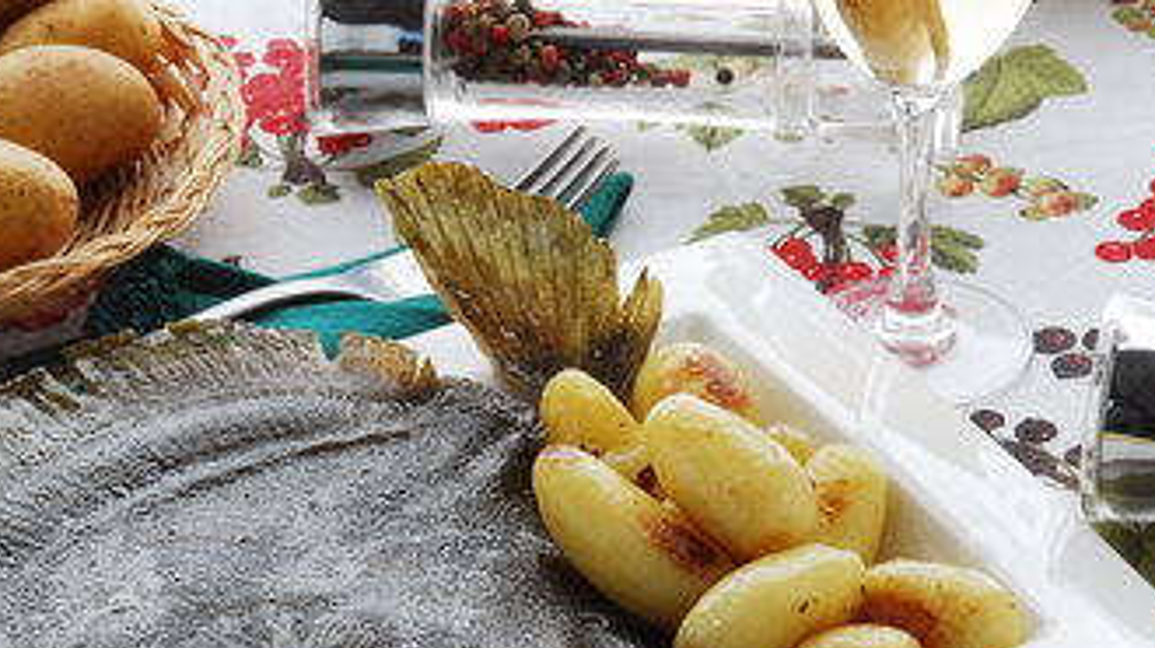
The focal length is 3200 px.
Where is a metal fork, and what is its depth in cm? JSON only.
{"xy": [400, 264], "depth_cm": 96.2}
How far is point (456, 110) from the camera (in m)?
1.031
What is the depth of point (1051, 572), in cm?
79.6
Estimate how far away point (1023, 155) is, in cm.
101.7
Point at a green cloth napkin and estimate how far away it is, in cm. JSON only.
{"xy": [117, 306], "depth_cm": 95.0}
